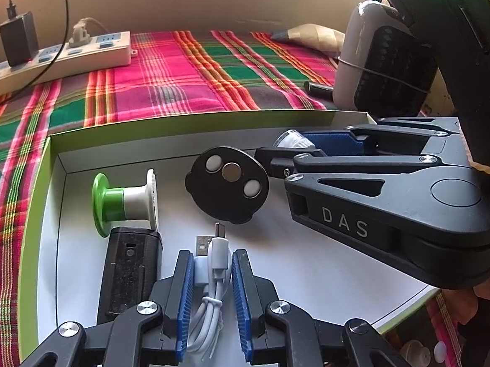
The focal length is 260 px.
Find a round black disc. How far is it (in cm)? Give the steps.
Position in the image: (228, 191)
Edges: (193, 163), (262, 205)
Span in pixels = sqrt((262 - 193)^2 + (205 - 163)^2) = 81 px
True span: about 4.6 cm
Distance = focal length * true span / span in pixels = 260 * 4.6 / 81 = 14.8 cm
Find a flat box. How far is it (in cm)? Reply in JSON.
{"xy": [44, 201], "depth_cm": 11.8}
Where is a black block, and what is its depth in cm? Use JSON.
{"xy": [128, 276], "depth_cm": 10.0}
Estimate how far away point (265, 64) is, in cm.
30.7
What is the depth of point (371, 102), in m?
0.21
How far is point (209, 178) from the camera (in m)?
0.14
